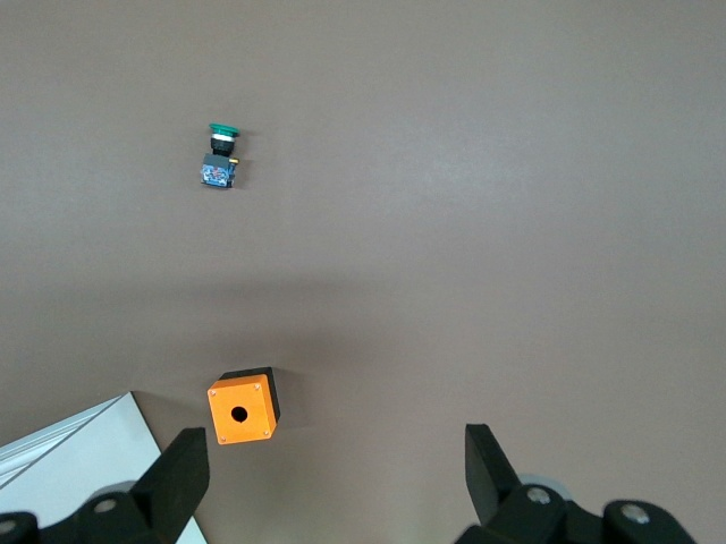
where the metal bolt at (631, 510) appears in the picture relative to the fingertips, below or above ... Below.
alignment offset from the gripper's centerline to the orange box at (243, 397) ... Left 14 cm and down 15 cm.
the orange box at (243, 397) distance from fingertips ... 44 cm.
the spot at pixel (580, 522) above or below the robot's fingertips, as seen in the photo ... Below.
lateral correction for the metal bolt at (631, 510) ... Right.
